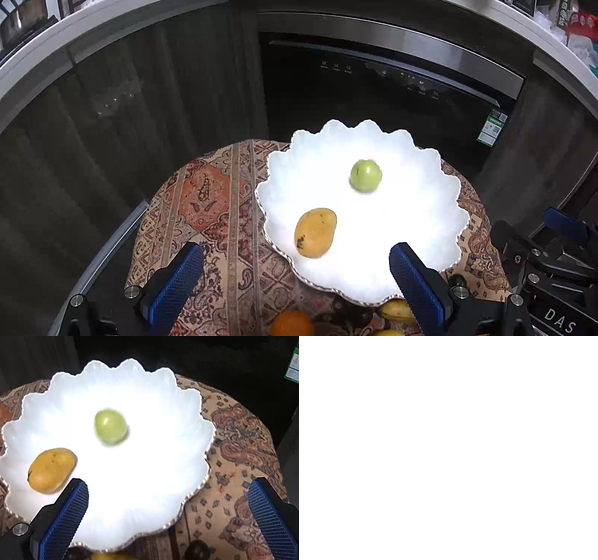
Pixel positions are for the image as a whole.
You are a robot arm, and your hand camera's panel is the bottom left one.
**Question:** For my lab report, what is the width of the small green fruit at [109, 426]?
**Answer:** 4.4 cm

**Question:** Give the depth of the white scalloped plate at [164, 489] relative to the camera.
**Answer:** 28.3 cm

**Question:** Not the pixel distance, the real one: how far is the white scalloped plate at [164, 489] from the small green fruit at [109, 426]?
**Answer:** 10.7 cm

